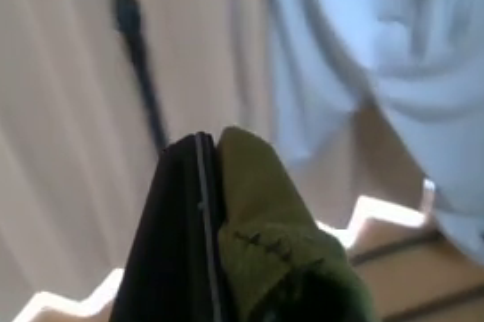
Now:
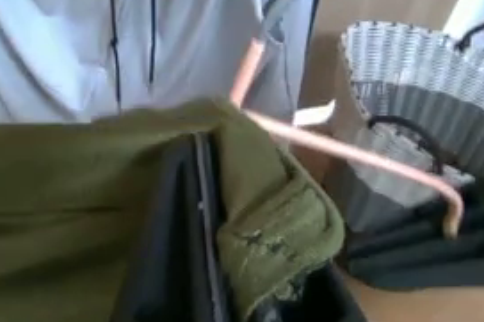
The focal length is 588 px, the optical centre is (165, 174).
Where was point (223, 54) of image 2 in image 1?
out of view
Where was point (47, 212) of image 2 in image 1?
out of view
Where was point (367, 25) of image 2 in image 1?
out of view
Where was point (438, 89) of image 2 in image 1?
out of view
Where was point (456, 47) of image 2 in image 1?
out of view
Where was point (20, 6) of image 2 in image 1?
out of view
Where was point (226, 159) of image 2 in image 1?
on the gripper
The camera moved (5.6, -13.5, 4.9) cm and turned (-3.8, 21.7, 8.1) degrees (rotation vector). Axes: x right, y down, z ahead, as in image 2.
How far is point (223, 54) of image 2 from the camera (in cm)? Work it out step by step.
Match in image 1: out of view, so can't triangulate
Depth by eye ≈ 68.4 cm
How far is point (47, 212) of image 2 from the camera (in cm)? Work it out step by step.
Match in image 1: out of view, so can't triangulate
Depth by eye ≈ 14.7 cm
